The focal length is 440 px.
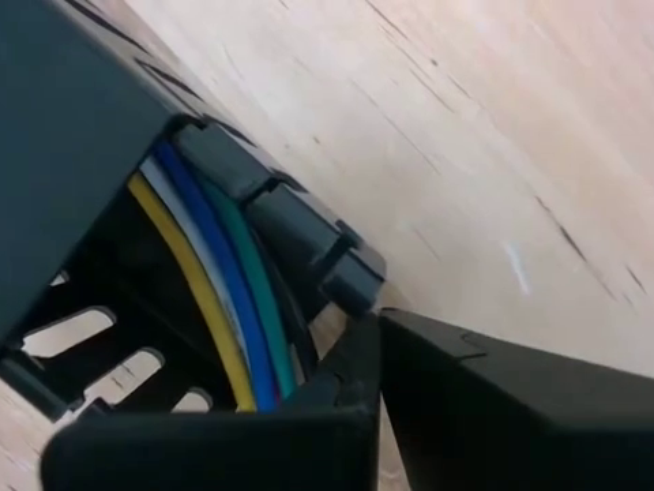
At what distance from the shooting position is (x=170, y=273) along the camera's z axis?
0.343 ft

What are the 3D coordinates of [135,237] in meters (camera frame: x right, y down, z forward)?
(-0.045, -0.002, 0.105)

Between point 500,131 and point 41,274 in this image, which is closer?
point 41,274

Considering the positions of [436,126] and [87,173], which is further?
[436,126]

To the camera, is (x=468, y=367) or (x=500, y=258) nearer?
(x=468, y=367)

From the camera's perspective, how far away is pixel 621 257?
0.341 ft

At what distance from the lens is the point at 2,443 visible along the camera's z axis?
0.391 feet

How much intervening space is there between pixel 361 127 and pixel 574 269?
0.061 metres

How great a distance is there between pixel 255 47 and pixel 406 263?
0.205 feet

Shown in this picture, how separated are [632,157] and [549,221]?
2.4 centimetres

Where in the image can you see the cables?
(217, 295)

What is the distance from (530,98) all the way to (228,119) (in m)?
0.071

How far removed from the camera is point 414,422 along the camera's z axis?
0.075m

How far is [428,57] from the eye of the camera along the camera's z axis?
0.334 feet

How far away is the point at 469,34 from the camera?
0.101 metres

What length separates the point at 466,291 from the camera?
0.107 m

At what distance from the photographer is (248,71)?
105 millimetres

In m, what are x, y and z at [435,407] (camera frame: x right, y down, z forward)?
(0.016, 0.025, 0.066)
